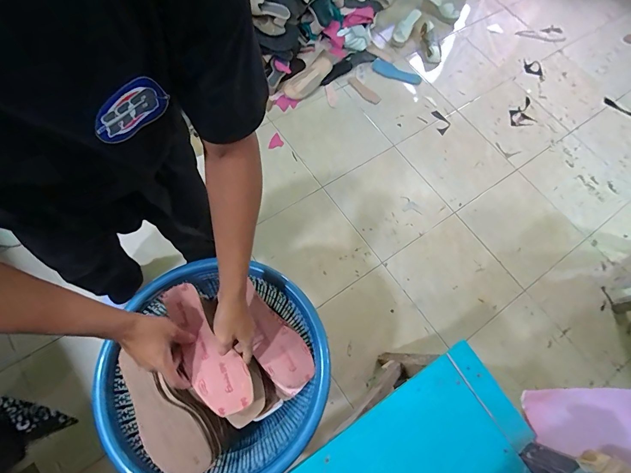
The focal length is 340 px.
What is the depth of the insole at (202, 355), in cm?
57.4
